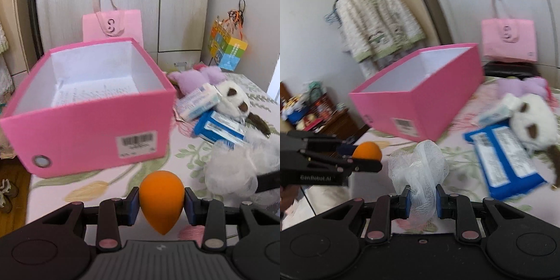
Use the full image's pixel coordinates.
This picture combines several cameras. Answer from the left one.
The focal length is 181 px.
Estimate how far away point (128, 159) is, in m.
0.237
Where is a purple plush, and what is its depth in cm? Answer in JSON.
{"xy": [196, 78], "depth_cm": 33.1}
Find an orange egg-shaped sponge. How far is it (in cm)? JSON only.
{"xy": [162, 198], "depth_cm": 12.8}
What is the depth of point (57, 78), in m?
0.367
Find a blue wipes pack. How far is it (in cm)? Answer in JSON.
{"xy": [218, 130], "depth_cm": 27.4}
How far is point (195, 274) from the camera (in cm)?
4.6
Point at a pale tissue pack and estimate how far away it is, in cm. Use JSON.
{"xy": [196, 104], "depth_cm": 29.9}
